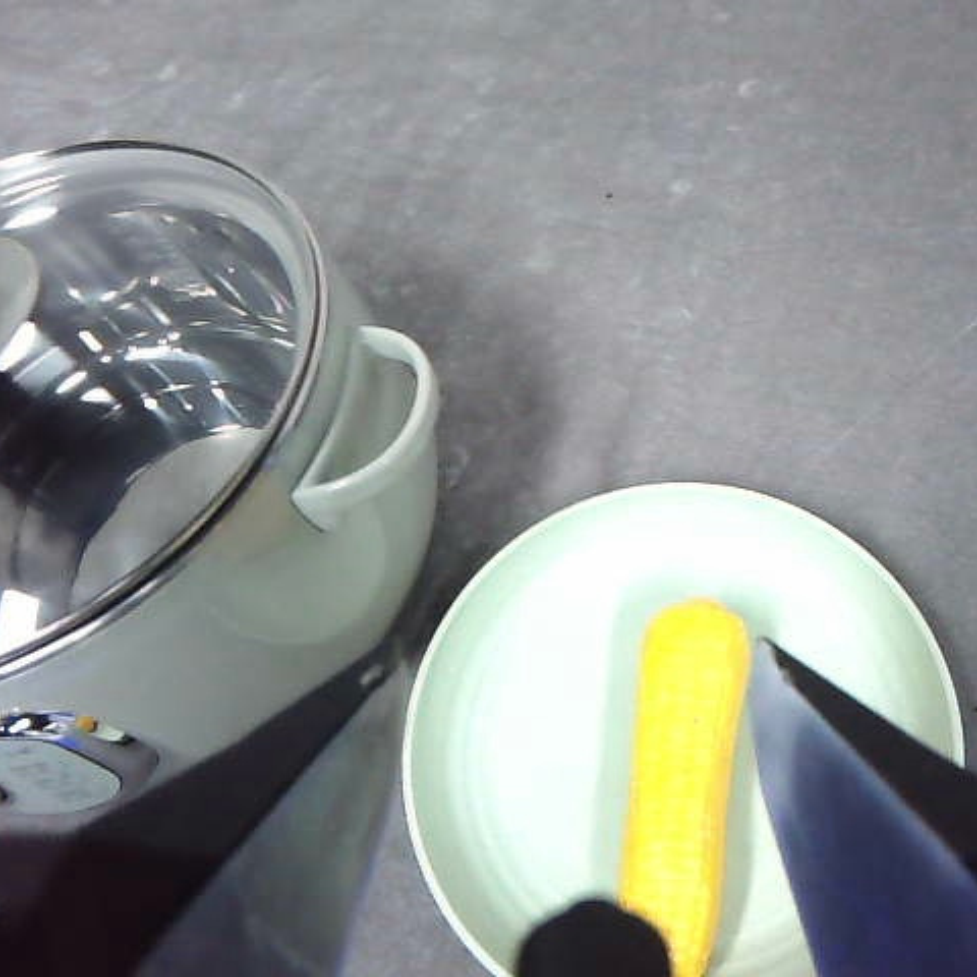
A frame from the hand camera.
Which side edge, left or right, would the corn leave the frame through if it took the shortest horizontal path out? right
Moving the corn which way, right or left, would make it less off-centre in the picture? left
